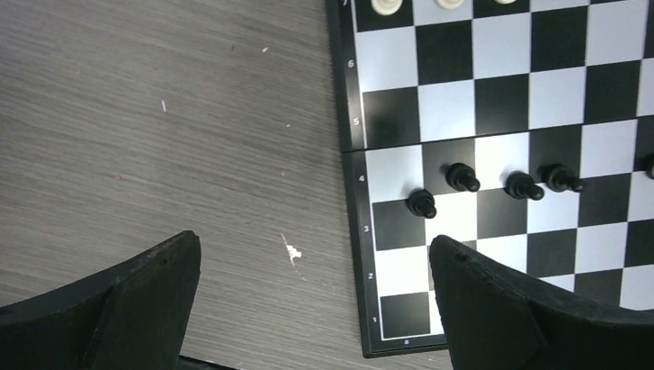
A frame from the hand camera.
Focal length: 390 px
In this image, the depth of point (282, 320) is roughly 0.27 m.
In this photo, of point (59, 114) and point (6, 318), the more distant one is point (59, 114).
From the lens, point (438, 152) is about 0.23 m away.
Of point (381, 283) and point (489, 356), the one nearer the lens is point (489, 356).
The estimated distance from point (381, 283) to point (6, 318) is 0.21 m.
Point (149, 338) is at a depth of 0.10 m.
